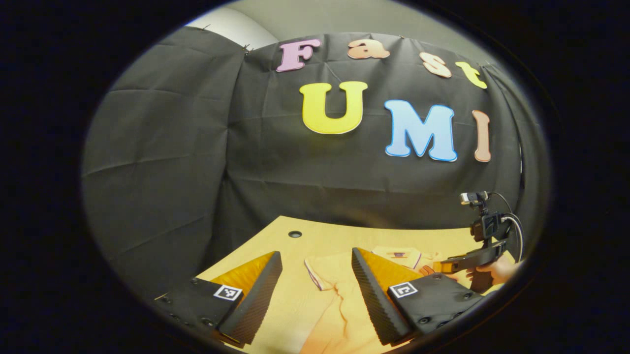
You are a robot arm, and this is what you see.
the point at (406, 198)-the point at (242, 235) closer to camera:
the point at (406, 198)
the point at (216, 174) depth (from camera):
911 mm
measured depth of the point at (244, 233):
997 mm
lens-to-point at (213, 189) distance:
882 mm
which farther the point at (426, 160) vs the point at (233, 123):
the point at (233, 123)
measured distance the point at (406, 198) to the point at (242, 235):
1101 mm
